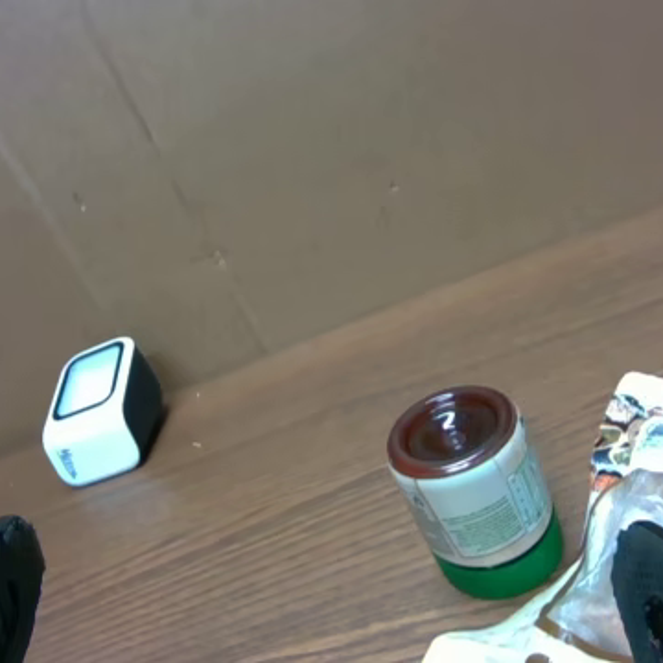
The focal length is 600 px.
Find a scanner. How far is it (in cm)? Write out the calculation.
Location: (102, 409)
Endpoints: (43, 436), (161, 389)
Size in pixels = sqrt((161 - 43)**2 + (436 - 389)**2) = 127 px
Real size ~ 11.7 cm
Distance from the camera = focal length * real size / size in pixels = 600 * 11.7 / 127 = 55.3 cm
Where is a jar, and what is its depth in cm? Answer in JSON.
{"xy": [474, 487], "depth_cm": 25.0}
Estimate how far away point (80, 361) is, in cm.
60.8
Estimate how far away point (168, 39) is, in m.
0.52
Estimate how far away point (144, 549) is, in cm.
43.8
